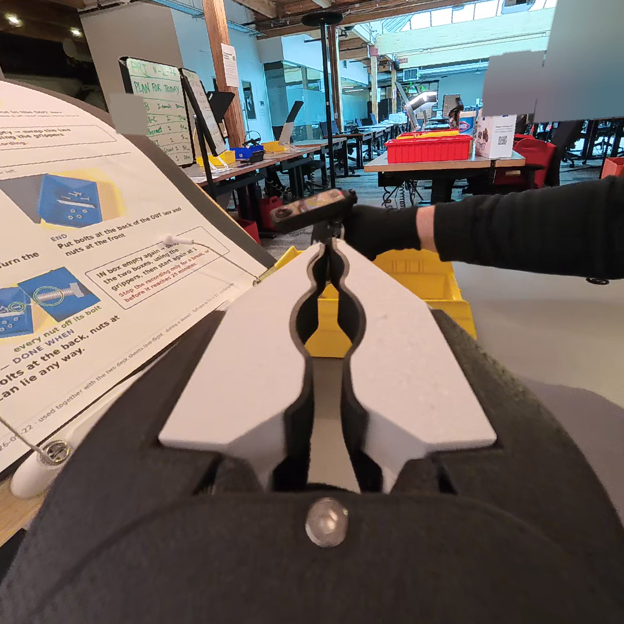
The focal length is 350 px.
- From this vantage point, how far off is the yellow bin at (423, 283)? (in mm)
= 615
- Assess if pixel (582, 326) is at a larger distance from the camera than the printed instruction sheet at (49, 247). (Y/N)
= Y
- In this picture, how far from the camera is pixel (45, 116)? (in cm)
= 32.2
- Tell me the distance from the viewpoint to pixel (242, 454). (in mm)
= 67
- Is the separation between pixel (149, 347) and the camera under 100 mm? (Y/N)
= N
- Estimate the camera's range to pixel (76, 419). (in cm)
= 19.9
